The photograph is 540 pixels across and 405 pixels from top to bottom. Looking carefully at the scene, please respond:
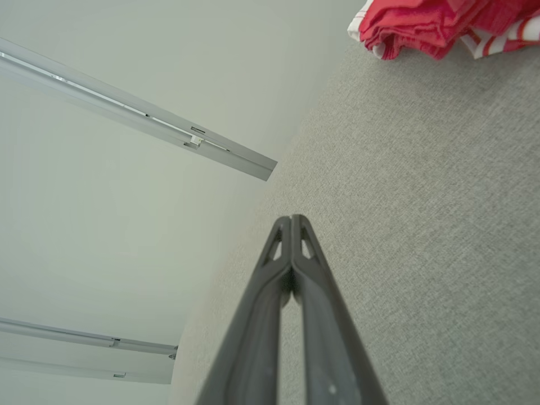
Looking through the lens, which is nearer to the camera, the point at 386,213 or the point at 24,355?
the point at 386,213

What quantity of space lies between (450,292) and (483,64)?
138 mm

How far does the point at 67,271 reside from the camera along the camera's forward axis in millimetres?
967

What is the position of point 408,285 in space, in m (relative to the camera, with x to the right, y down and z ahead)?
(0.081, 0.049, 0.161)

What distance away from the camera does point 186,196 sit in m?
0.839

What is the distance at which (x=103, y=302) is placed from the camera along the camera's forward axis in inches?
42.15

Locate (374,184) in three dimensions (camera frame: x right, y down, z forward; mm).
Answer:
(80, -14, 209)

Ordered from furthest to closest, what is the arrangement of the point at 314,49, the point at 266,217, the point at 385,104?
the point at 314,49, the point at 266,217, the point at 385,104

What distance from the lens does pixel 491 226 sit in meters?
0.131

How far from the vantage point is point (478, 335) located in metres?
0.122

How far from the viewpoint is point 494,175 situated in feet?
0.448

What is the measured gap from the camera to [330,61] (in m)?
0.651

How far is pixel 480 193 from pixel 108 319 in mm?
1341

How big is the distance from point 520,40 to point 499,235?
10.2cm

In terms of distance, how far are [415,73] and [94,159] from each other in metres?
0.794

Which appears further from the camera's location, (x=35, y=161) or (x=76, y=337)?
(x=76, y=337)

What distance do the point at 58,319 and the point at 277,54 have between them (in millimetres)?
1266

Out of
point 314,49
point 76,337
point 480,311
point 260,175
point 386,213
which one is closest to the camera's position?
point 480,311

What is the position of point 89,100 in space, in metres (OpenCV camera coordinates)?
(-0.430, -0.242, 0.663)

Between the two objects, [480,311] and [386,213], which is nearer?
[480,311]

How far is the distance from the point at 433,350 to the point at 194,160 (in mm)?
726

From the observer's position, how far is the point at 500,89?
146 mm

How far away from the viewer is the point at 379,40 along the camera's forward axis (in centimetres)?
19.4
